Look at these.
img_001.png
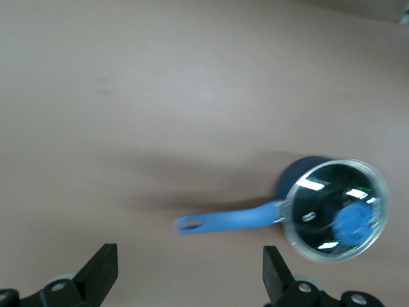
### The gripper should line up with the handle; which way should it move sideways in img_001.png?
right

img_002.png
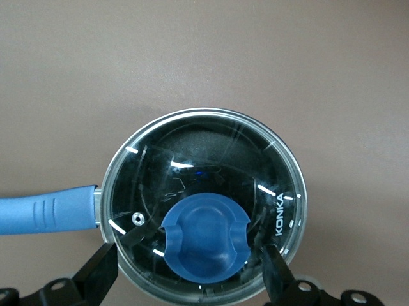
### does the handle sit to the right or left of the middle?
left

